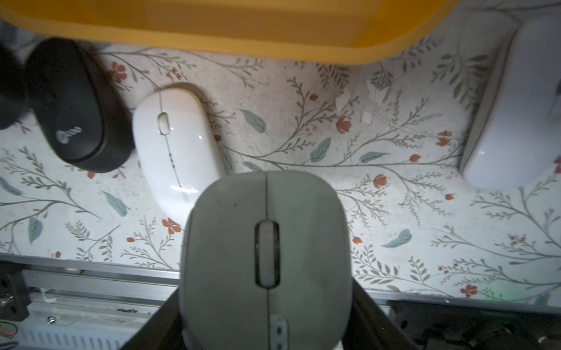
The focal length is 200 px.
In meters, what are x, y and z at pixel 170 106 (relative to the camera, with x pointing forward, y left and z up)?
(0.149, 0.077, 0.046)

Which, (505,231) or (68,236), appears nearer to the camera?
(505,231)

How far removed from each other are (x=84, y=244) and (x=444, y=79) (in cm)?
36.3

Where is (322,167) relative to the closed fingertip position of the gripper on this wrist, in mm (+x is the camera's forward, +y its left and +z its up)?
(78, -44, 54)

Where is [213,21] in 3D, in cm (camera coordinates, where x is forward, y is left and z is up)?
(14.7, 4.4, 10.5)

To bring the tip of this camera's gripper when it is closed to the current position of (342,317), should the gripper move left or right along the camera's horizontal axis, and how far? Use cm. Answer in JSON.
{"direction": "right", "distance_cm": 2.6}

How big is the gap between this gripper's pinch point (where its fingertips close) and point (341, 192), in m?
0.109

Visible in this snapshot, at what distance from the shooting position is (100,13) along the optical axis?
0.474 feet

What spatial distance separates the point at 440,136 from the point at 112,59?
0.277 metres

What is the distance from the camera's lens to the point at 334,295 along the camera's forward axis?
72 millimetres

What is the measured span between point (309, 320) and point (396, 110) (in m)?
0.156

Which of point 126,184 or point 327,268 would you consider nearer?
point 327,268

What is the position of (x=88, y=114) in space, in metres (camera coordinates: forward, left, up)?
(0.147, 0.137, 0.040)

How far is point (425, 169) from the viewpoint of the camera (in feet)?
0.553

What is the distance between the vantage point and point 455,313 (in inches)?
7.87

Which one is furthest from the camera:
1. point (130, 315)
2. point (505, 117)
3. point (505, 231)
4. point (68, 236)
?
point (130, 315)

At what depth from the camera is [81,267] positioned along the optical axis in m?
0.215

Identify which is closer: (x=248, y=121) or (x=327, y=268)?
(x=327, y=268)

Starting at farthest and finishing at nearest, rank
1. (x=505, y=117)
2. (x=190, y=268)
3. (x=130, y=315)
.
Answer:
(x=130, y=315) → (x=505, y=117) → (x=190, y=268)

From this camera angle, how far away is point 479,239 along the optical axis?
0.596 feet

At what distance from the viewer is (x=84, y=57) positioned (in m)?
0.151

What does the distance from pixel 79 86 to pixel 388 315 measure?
22.8 cm

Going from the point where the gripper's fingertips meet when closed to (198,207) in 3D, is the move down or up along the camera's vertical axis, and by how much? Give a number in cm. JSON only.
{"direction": "up", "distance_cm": 3.9}

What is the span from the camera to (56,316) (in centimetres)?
23.3

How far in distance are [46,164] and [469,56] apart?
1.216 feet

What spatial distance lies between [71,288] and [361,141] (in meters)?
0.343

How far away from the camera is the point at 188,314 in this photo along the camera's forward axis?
0.068 meters
